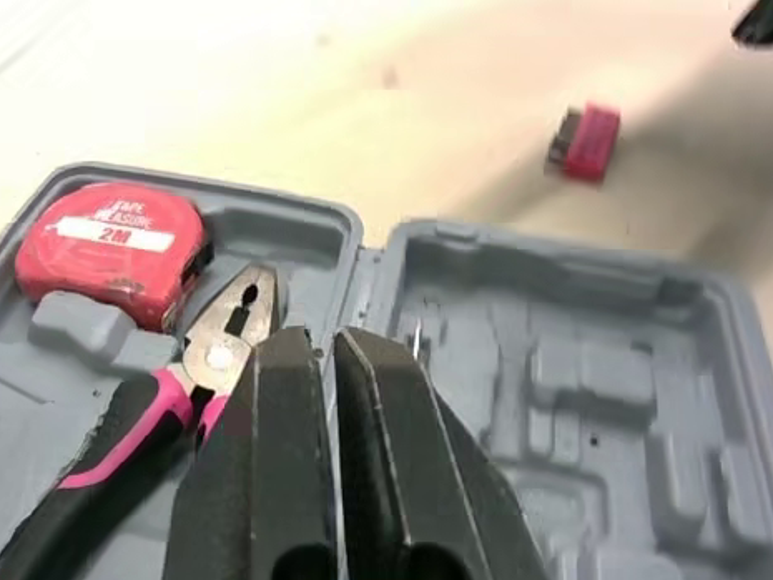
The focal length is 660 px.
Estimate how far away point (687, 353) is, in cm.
21.4
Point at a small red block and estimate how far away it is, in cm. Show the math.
Location: (585, 142)
Opposite edges: (556, 134), (612, 149)
Span in pixels = √((612 − 556)² + (149 − 134)²) = 58 px
True span ≈ 2.6 cm
Distance from the camera = focal length × true span ÷ span in pixels = 660 × 2.6 ÷ 58 = 29.6 cm
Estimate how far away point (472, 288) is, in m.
0.221
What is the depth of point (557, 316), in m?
0.223
